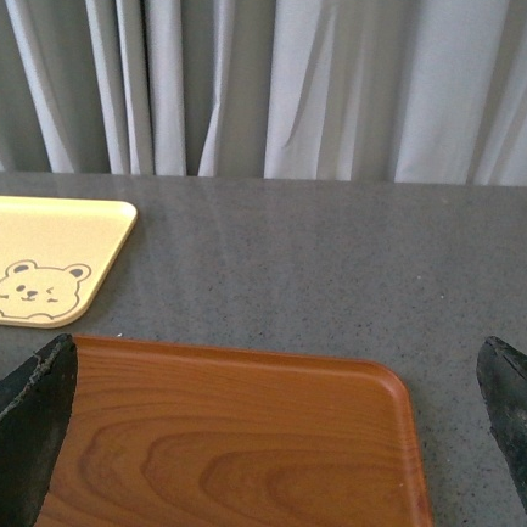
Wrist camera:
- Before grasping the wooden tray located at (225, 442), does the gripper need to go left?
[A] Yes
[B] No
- A
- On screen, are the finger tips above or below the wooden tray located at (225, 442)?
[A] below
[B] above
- B
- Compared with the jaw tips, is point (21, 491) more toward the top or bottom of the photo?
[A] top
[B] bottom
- B
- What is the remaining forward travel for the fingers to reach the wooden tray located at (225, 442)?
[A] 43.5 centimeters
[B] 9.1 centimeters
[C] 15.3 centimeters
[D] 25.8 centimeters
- C
